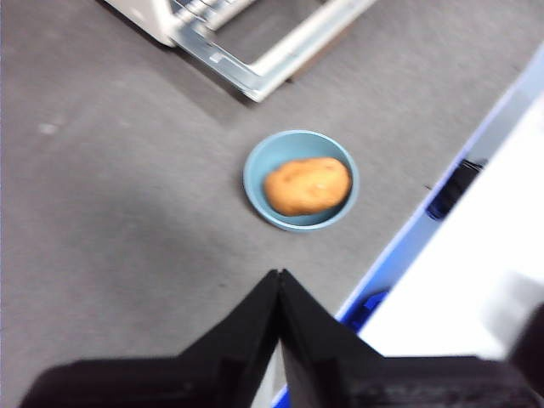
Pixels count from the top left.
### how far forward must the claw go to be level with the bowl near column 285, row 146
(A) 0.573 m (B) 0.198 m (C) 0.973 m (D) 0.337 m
D

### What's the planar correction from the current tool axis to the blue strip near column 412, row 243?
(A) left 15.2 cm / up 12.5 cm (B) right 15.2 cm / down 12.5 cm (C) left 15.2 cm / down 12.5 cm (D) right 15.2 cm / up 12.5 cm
B

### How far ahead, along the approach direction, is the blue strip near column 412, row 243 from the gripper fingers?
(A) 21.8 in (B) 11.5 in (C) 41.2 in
B

